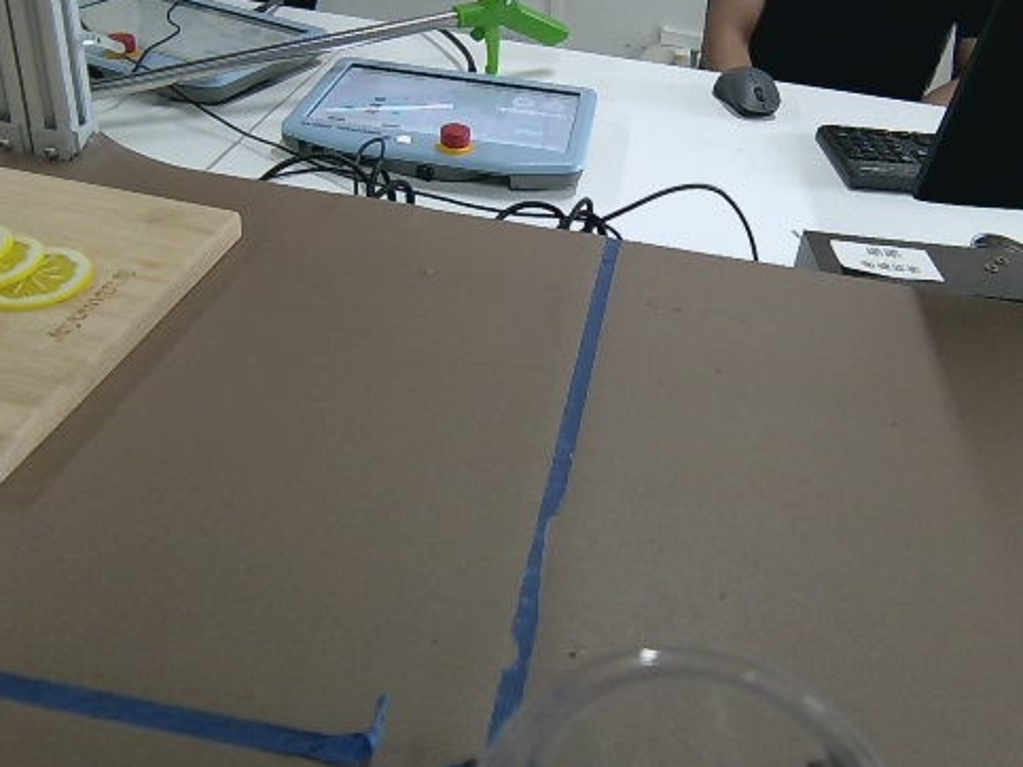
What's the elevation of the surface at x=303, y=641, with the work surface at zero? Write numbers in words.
zero inches
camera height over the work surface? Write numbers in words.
thirteen inches
